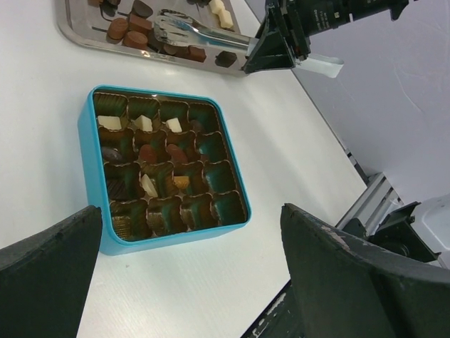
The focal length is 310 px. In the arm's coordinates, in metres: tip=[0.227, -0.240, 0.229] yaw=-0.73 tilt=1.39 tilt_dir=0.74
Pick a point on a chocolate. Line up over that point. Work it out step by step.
Chocolate: pixel (135, 39)
Spot straight below the gripper: (90, 277)
Offset right in the image ≈ 0.010 m
Offset up in the image ≈ 0.338 m
Image right, in the arm's axes = (cos(yaw), sin(yaw)) = (cos(-0.73), sin(-0.73)) = (0.745, -0.667)
Image up, in the arm's axes = (-sin(yaw), cos(yaw)) = (0.667, 0.745)
Move = offset right * image right + offset up * image up = 0.010 * (0.745, -0.667) + 0.338 * (0.667, 0.745) = (0.233, 0.245) m
Goal = tip + move = (0.227, -0.240) + (0.233, 0.245) = (0.460, 0.005) m
Distance to move = sqrt(0.233^2 + 0.245^2) = 0.338 m
Lined up to begin with (within 0.02 m)? 0.338 >= 0.02, so no
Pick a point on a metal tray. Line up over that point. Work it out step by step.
Metal tray: pixel (85, 18)
Spot straight below the gripper: (90, 277)
Offset right in the image ≈ -0.063 m
Offset up in the image ≈ 0.352 m
Image right, in the arm's axes = (cos(yaw), sin(yaw)) = (cos(-0.73), sin(-0.73)) = (0.745, -0.667)
Image up, in the arm's axes = (-sin(yaw), cos(yaw)) = (0.667, 0.745)
Move = offset right * image right + offset up * image up = -0.063 * (0.745, -0.667) + 0.352 * (0.667, 0.745) = (0.188, 0.304) m
Goal = tip + move = (0.227, -0.240) + (0.188, 0.304) = (0.415, 0.064) m
Distance to move = sqrt(0.188^2 + 0.304^2) = 0.357 m
Lined up to begin with (within 0.02 m)? 0.357 >= 0.02, so no
